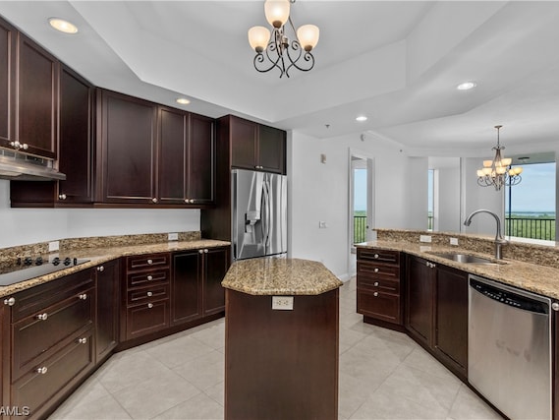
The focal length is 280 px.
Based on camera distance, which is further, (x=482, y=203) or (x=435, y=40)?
(x=482, y=203)

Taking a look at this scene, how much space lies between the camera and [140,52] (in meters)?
2.44

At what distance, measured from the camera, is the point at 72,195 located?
2.46 m

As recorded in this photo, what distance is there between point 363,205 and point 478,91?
3954 mm

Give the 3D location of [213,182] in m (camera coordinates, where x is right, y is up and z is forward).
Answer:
(-0.84, 0.35, 3.56)

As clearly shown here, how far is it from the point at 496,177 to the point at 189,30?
20.3ft

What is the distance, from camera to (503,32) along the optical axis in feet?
5.66

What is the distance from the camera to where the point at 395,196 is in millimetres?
6274

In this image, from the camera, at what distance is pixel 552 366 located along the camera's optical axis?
1.52 meters

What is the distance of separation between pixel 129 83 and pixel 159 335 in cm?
250

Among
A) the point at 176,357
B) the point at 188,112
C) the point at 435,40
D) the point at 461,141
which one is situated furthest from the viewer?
the point at 461,141

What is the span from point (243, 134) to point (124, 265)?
1.99 metres

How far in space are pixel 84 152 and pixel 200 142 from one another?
4.07ft

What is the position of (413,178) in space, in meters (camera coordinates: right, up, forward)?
(3.35, 0.79, 6.99)

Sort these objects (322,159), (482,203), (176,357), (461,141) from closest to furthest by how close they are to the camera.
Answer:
(176,357) < (322,159) < (461,141) < (482,203)

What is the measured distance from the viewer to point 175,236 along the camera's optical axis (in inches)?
139

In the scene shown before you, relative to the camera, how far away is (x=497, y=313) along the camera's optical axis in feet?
6.03

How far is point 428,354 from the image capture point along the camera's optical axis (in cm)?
260

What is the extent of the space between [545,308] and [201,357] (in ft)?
8.27

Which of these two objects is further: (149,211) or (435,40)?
(149,211)

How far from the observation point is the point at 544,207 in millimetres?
6389

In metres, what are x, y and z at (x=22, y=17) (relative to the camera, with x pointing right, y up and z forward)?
(-1.59, 1.19, 1.72)

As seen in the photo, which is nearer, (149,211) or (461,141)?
(149,211)
